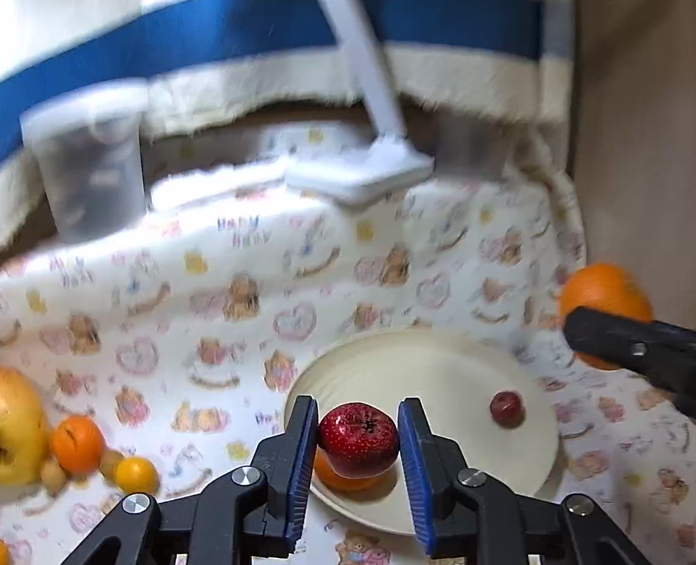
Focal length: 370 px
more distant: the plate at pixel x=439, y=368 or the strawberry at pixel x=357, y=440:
the plate
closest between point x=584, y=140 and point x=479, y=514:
point x=479, y=514
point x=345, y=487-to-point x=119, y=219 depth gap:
4 centimetres
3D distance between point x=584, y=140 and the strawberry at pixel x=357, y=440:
40 centimetres
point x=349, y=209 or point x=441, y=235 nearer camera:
point x=349, y=209
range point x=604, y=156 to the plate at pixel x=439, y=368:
29 centimetres
